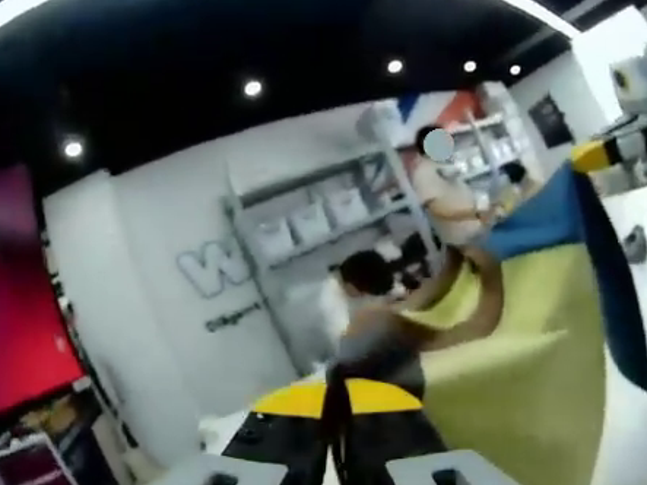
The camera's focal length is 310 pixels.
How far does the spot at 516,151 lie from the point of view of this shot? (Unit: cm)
383.3
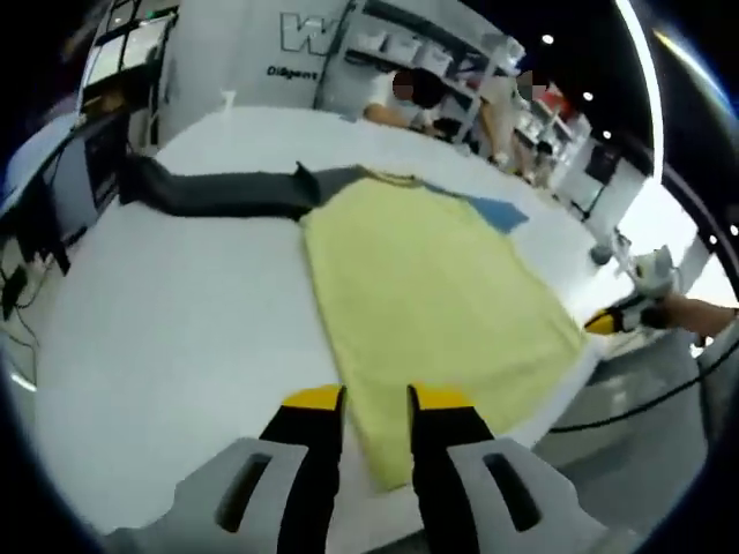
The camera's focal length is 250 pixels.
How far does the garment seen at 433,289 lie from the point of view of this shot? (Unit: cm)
25.1
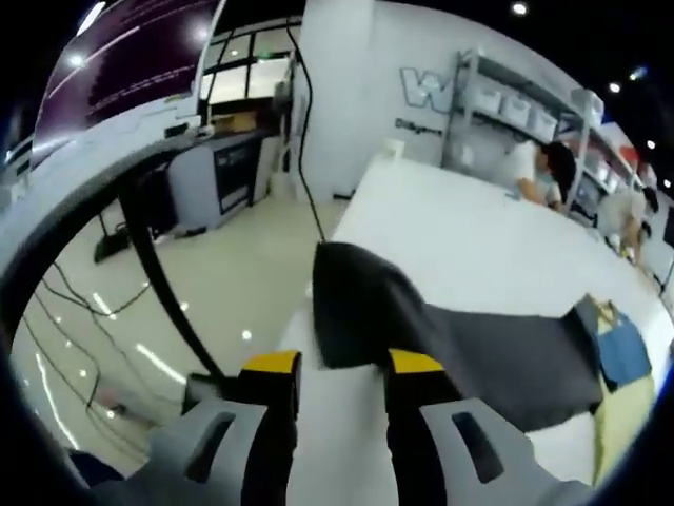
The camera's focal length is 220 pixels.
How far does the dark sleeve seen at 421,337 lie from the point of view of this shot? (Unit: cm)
11.6
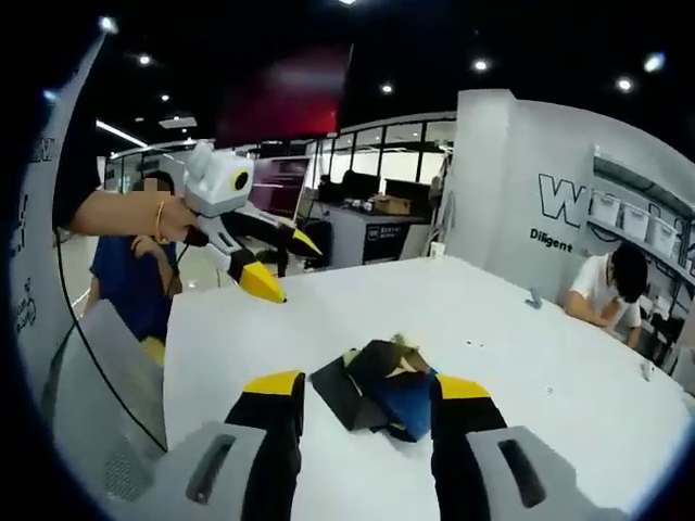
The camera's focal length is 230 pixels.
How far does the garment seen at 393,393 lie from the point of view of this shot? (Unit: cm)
27.7
